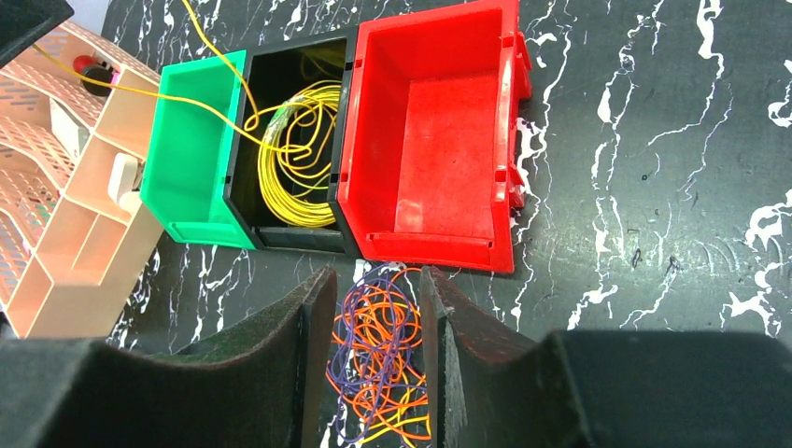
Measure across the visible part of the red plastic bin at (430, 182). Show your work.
Physical size ≈ 12.1 cm
Opposite edges: (346, 126), (515, 136)
Apparent size = √((515 - 346)² + (136 - 126)²) = 169 px
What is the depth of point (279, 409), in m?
0.08
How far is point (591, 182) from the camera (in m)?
0.30
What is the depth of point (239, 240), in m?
0.39
